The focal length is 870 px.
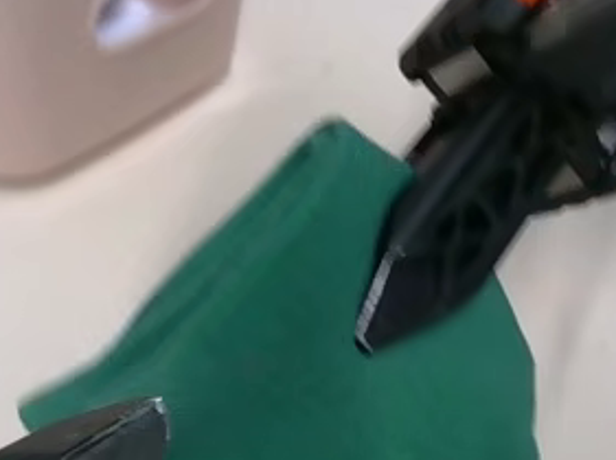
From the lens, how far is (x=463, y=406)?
0.576 ft

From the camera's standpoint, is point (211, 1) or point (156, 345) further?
point (211, 1)

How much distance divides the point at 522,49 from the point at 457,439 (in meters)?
0.086

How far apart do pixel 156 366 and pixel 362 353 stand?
1.62 inches

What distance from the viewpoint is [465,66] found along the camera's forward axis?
0.655ft

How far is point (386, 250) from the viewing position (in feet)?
0.567

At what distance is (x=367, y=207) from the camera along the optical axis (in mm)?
172

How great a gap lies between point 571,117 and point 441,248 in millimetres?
48

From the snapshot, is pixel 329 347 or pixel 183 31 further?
pixel 183 31

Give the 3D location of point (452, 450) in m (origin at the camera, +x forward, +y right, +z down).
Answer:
(0.172, 0.030, 0.045)

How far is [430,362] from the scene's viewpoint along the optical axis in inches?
6.87

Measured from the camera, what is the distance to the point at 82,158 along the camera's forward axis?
0.372 metres

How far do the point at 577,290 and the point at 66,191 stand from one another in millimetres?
214

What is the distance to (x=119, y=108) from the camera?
0.363 metres

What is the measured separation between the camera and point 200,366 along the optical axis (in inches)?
5.83

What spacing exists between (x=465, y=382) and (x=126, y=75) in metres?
0.228

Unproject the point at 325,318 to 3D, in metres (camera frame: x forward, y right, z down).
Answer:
(0.163, 0.003, 0.017)

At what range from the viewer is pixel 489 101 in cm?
19.9

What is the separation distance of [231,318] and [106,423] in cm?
6.6

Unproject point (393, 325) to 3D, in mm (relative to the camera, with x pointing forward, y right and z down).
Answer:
(170, 17, 19)

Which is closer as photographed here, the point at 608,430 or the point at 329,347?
the point at 329,347
